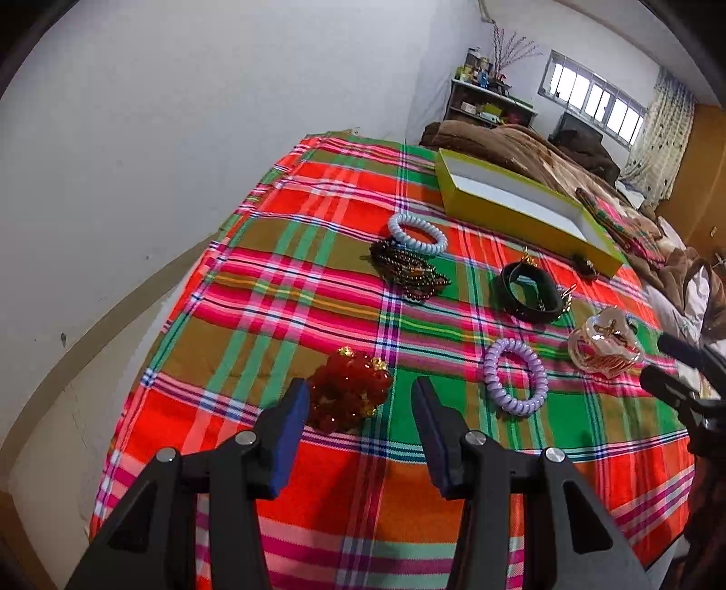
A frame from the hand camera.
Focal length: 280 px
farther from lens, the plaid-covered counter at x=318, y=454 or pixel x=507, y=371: Pixel x=507, y=371.
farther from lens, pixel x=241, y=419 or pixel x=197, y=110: Pixel x=197, y=110.
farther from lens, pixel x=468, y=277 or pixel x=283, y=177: Pixel x=283, y=177.
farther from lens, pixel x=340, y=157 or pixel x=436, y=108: Pixel x=436, y=108.
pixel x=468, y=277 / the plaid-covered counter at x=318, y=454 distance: 16.9 centimetres.
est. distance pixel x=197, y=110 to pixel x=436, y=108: 185.3 centimetres.
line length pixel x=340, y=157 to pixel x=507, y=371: 31.8 centimetres.
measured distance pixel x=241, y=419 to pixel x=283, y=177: 25.1 centimetres.
